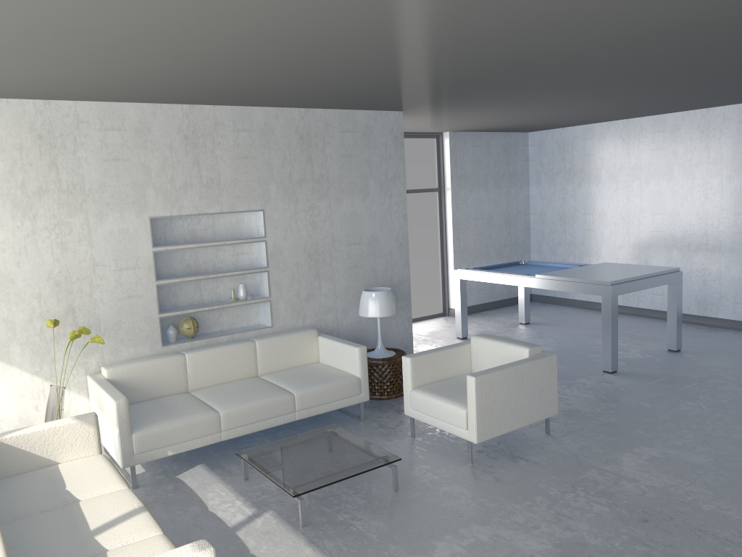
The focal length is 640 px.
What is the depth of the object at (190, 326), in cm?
511.5
